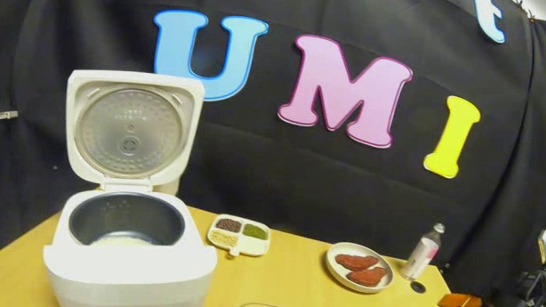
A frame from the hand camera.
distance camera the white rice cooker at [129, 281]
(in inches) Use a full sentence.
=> The white rice cooker at [129, 281] lies at roughly 9.9 inches from the camera.
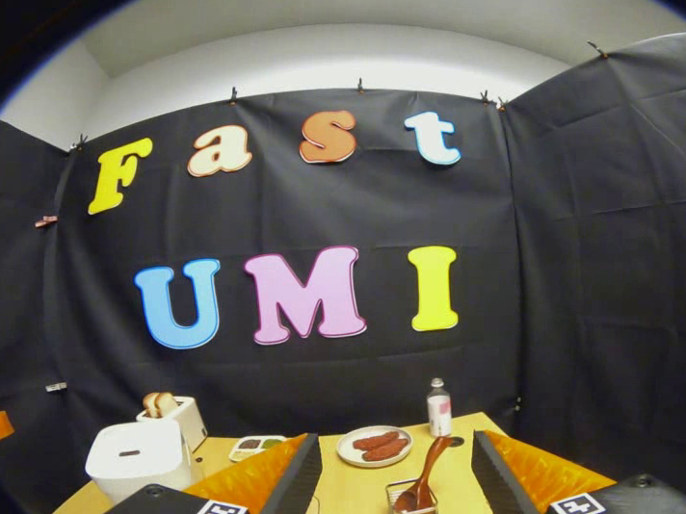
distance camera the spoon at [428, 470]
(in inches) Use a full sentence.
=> The spoon at [428, 470] lies at roughly 14.1 inches from the camera.
